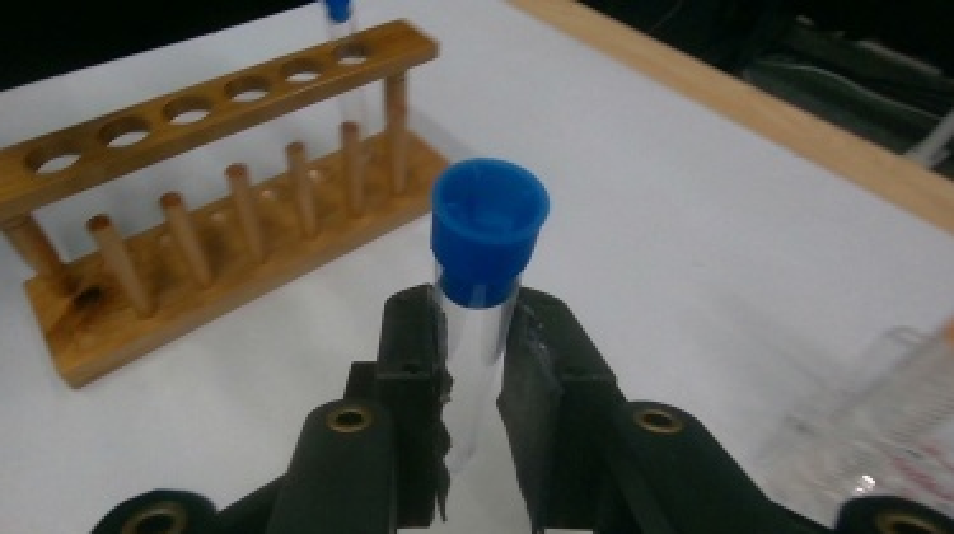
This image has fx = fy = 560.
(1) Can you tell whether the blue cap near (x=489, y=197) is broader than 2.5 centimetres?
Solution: No.
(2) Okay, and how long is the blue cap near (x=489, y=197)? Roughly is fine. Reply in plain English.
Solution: The object referred to as the blue cap near (x=489, y=197) is roughly 2 centimetres long.
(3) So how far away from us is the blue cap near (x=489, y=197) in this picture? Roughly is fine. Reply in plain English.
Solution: The blue cap near (x=489, y=197) is at a depth of 7 centimetres.
